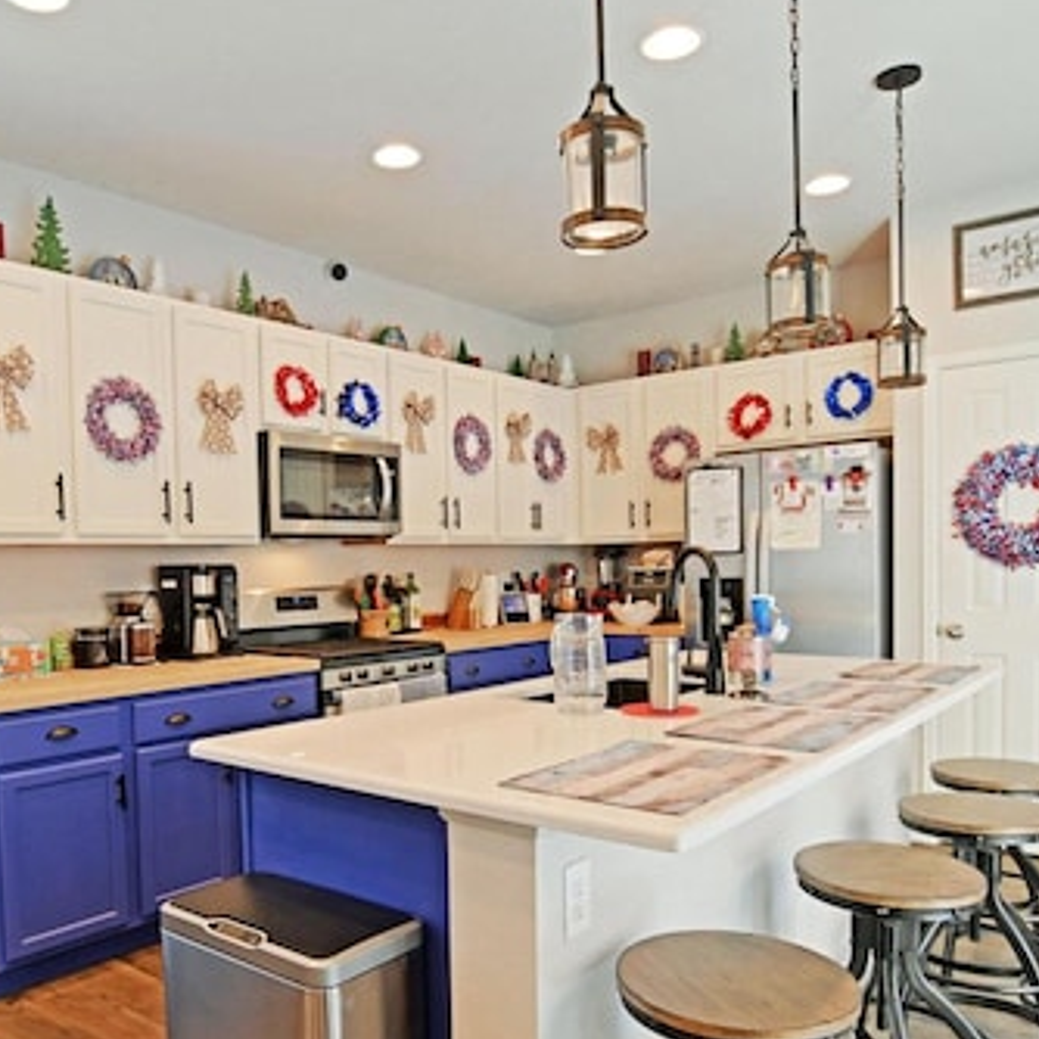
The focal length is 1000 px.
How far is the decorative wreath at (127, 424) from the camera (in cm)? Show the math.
Edge pixels: (122, 375), (122, 463)
Real size ≈ 31.6 cm
Size in the image = 463 − 375 = 88 px
Depth = focal length × real size ÷ size in the image = 1000 × 31.6 ÷ 88 = 359.1 cm
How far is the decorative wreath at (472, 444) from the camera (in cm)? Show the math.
Edge pixels: (470, 412), (470, 476)
Real size ≈ 32.4 cm
Size in the image = 476 − 412 = 64 px
Depth = focal length × real size ÷ size in the image = 1000 × 32.4 ÷ 64 = 506.2 cm
